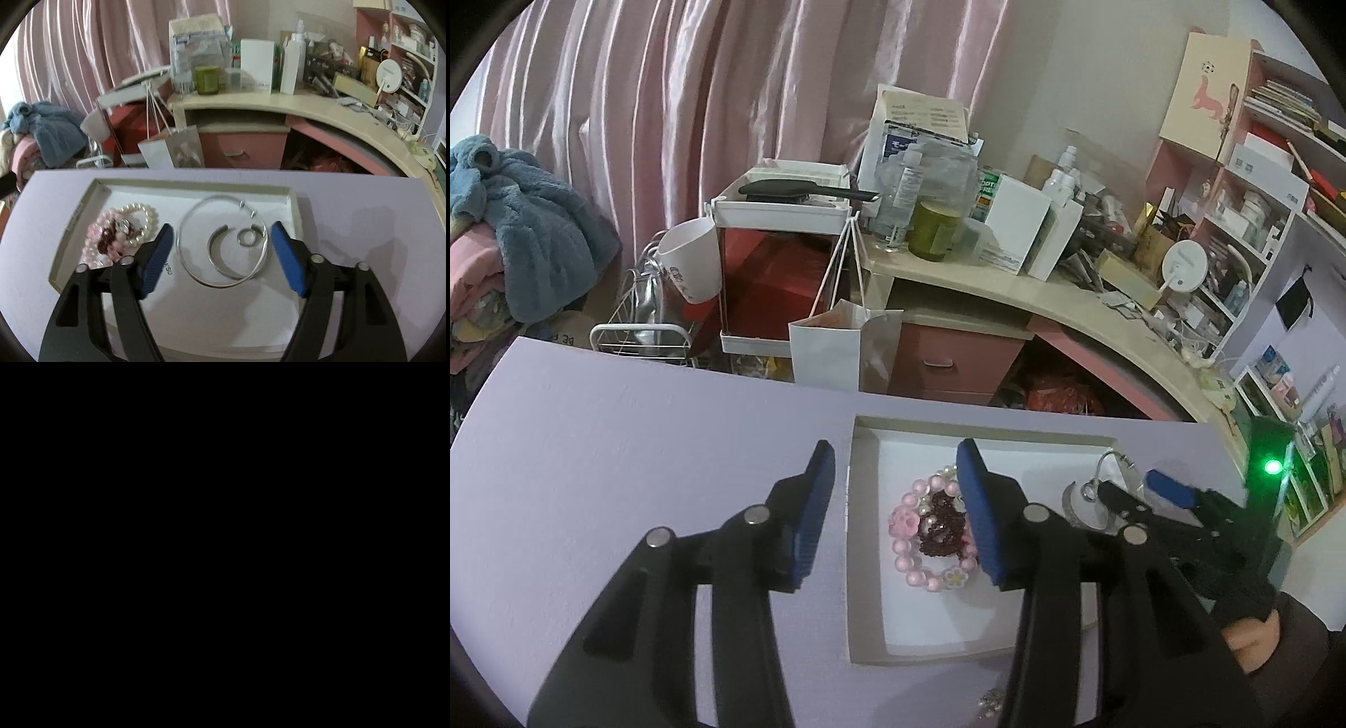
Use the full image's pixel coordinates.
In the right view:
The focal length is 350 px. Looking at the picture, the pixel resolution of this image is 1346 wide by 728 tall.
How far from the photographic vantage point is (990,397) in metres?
0.84

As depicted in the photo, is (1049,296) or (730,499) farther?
(1049,296)

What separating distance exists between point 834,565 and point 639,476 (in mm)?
163

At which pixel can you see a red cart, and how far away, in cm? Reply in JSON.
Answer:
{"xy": [764, 280], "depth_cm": 53.1}

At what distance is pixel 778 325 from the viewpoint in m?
0.57

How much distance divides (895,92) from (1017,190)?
0.31 meters

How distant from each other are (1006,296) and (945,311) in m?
0.12

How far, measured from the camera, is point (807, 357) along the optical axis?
544 mm

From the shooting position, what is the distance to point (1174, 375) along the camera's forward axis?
59.9 centimetres

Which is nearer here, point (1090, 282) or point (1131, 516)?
point (1131, 516)

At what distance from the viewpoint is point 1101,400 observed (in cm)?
89.5

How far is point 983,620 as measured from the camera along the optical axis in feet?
0.62

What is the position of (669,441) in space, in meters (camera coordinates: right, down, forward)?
(-0.182, 0.061, 0.229)

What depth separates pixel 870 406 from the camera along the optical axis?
0.31 metres

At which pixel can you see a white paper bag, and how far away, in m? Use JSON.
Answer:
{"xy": [836, 352], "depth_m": 0.532}

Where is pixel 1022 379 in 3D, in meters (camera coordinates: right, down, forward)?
(0.393, 0.042, 1.038)

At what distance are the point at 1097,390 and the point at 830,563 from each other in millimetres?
955

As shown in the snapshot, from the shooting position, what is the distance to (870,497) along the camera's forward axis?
0.806 ft

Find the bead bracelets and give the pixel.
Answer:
(937, 526)

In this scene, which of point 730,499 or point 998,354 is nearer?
point 730,499
